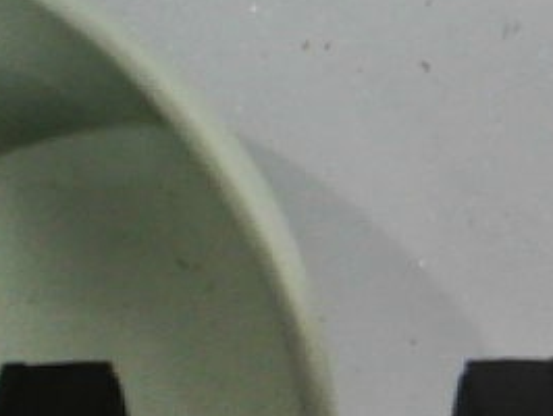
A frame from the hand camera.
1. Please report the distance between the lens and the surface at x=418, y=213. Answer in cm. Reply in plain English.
Depth: 16.7 centimeters.
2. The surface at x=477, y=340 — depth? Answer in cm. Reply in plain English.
Roughly 16.8 centimeters.
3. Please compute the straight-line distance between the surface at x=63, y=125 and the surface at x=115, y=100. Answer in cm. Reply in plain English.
They're about 1.0 centimeters apart.
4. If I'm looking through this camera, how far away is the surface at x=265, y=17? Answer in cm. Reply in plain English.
Maybe 16.8 centimeters.
